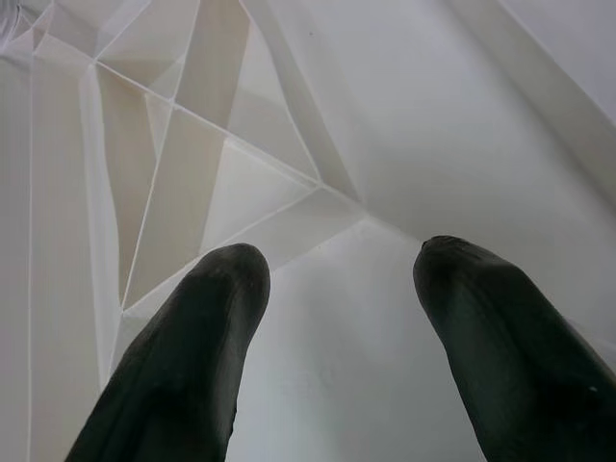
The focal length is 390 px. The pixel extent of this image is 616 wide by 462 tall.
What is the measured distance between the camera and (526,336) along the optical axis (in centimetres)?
6.0

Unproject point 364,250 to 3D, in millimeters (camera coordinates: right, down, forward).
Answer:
(20, 7, 138)

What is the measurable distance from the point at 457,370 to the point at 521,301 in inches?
0.94

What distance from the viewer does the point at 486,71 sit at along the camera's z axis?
140mm

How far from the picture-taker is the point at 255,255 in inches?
3.69

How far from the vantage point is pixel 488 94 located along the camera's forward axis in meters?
0.137

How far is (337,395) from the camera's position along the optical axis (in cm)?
12.4

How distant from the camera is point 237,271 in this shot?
7.8 centimetres

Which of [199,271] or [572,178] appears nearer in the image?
[199,271]

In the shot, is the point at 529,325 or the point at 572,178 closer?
the point at 529,325

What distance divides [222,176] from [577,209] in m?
0.142

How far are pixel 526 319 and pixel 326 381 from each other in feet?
0.262

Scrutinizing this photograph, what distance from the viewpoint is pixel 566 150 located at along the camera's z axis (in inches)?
4.70

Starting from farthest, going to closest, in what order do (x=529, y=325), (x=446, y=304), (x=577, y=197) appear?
(x=577, y=197), (x=446, y=304), (x=529, y=325)

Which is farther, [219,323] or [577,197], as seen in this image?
[577,197]

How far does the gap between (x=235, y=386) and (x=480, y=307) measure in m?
0.048

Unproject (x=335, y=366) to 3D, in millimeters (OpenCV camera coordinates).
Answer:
(9, 45, 128)

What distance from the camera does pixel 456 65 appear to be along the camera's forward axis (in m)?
0.147

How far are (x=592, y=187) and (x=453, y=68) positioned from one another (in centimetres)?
6.5

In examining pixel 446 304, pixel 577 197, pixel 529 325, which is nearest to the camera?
pixel 529 325

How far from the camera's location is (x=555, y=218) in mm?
117

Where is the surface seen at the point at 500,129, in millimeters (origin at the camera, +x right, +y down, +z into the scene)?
(65, -34, 132)

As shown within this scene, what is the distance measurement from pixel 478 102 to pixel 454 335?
3.72 inches
